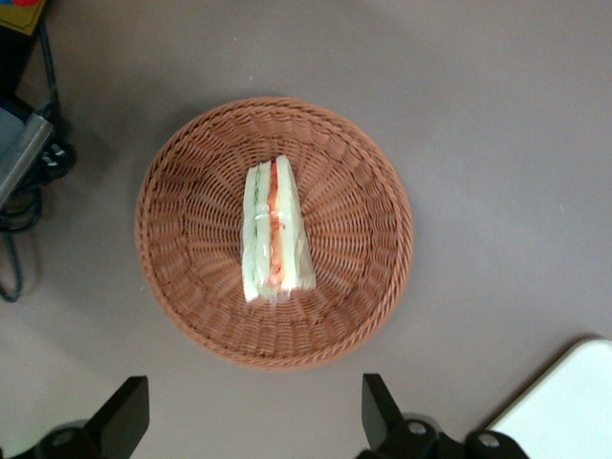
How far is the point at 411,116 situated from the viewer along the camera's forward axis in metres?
0.400

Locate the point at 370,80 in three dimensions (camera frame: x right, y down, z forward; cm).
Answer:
(6.6, -16.5, 39.6)

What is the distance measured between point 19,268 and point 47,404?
0.201 meters

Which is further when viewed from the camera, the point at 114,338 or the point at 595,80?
the point at 114,338

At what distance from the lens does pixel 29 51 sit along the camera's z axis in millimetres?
401

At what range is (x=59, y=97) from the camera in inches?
16.63

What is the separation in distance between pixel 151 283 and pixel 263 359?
5.87 inches

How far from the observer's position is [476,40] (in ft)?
1.248

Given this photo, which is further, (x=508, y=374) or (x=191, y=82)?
(x=508, y=374)

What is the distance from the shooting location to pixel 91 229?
456mm

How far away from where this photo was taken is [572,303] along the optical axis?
431 mm

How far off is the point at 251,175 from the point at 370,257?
0.162 m

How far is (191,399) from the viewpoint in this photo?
1.633 feet

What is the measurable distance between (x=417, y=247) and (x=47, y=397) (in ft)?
1.775

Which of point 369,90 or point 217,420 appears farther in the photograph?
point 217,420

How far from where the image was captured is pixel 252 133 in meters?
0.394

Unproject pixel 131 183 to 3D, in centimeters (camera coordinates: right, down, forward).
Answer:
(-21.1, -6.1, 44.0)
